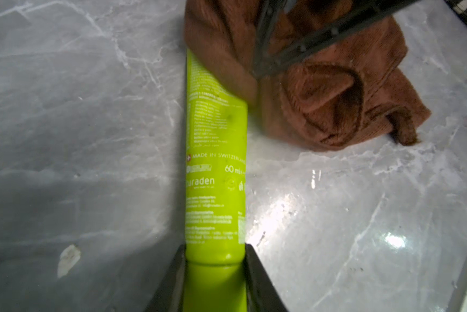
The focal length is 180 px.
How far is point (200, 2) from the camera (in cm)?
9.8
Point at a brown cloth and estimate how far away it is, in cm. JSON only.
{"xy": [343, 97], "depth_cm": 12.2}
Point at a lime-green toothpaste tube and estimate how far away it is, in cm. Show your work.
Position in the image: (217, 111)
Edges: (186, 181), (245, 181)
Size in the image = 245 - 186 = 59 px
Physical size: about 3.2 cm
Depth = focal length * physical size / size in the image = 180 * 3.2 / 59 = 9.8 cm
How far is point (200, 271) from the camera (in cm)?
8.2
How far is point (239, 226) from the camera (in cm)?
9.0
